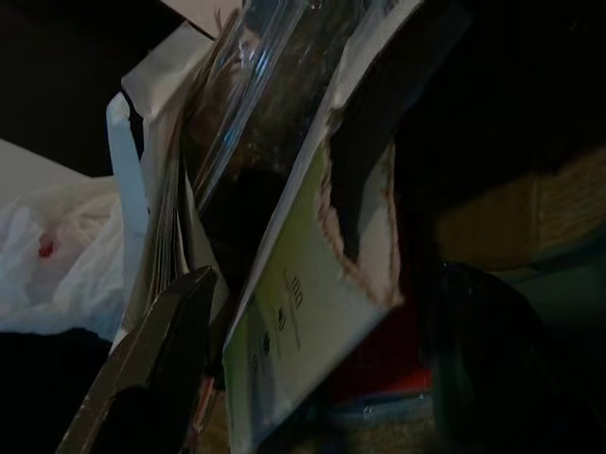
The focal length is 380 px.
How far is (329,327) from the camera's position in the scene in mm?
76

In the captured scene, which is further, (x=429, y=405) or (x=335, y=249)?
(x=429, y=405)

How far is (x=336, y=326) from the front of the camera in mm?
74

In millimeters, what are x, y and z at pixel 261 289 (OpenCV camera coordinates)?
(-14, 21, 121)

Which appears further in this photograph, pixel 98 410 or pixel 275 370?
pixel 275 370

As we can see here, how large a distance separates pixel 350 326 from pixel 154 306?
1.69 inches

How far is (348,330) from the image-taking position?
7.0cm

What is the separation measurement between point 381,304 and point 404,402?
65 millimetres

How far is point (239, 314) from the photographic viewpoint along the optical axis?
138mm

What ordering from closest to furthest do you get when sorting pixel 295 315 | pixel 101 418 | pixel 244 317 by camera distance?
1. pixel 101 418
2. pixel 295 315
3. pixel 244 317

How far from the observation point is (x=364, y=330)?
0.07 m

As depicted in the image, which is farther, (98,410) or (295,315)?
(295,315)

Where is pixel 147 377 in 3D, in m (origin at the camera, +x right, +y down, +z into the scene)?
(-0.028, 0.027, 0.067)

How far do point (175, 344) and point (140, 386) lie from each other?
0.01m

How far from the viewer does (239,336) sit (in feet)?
0.44

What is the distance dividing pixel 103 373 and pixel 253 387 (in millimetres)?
59

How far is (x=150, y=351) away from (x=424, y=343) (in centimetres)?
7.4

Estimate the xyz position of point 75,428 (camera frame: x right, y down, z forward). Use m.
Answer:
(-0.036, 0.032, 0.060)

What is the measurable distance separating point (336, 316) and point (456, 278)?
0.113ft

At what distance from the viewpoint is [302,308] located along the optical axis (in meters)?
0.09

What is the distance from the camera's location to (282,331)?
101 millimetres

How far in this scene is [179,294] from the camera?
3.46 inches

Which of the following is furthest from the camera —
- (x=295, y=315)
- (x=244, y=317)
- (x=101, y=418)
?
(x=244, y=317)
